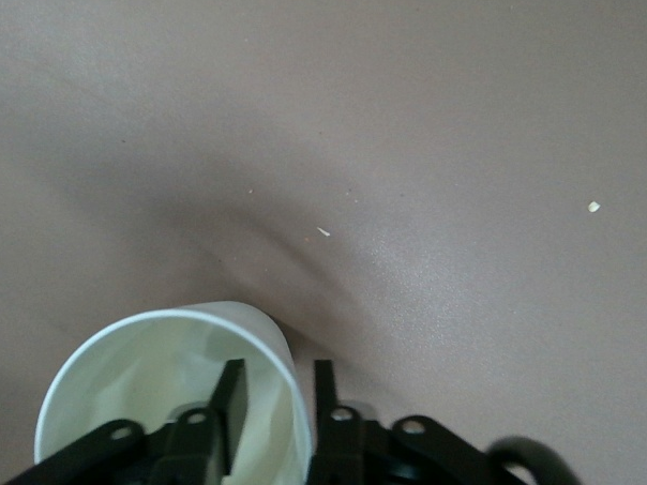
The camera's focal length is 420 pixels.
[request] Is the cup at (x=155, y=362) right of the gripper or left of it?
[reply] left
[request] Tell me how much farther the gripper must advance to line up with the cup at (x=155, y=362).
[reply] Roughly 0.010 meters ahead of the tips.
